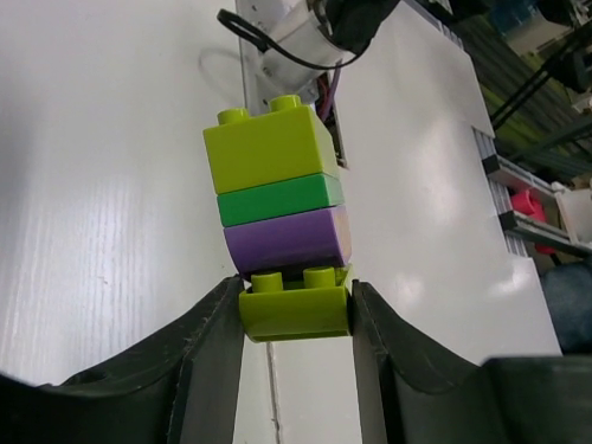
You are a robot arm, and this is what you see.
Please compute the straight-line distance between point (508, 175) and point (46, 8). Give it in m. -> 0.729
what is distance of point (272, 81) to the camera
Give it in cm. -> 46.2
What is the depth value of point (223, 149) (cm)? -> 13.4
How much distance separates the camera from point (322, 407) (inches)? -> 14.3
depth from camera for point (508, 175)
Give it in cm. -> 80.7
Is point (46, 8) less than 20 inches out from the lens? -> Yes.
